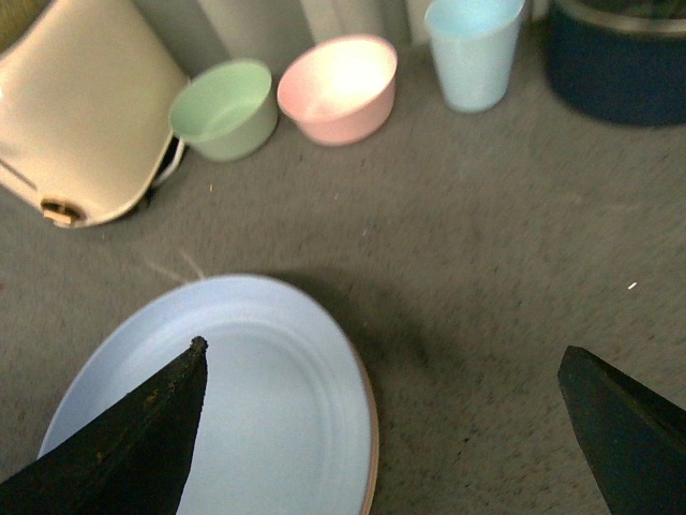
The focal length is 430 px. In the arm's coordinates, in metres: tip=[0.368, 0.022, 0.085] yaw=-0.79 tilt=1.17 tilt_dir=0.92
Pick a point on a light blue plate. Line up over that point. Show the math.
Light blue plate: pixel (226, 398)
Where the gripper would land: (454, 481)
Gap right in the picture ~ -0.145 m
Gap up in the picture ~ 0.054 m
Picture right, in the arm's axes = (cos(yaw), sin(yaw)) = (cos(-0.79), sin(-0.79)) = (0.704, -0.710)
Picture up, in the arm's axes = (-sin(yaw), cos(yaw)) = (0.710, 0.704)
Move = gap right * picture right + gap up * picture up = -0.145 * (0.704, -0.710) + 0.054 * (0.710, 0.704) = (-0.064, 0.141) m
New position = tip + move = (0.368, 0.022) + (-0.064, 0.141) = (0.304, 0.163) m
Distance to move = sqrt((-0.064)**2 + 0.141**2) = 0.155 m
Lined up to begin with (within 0.02 m)? 0.155 >= 0.02, so no
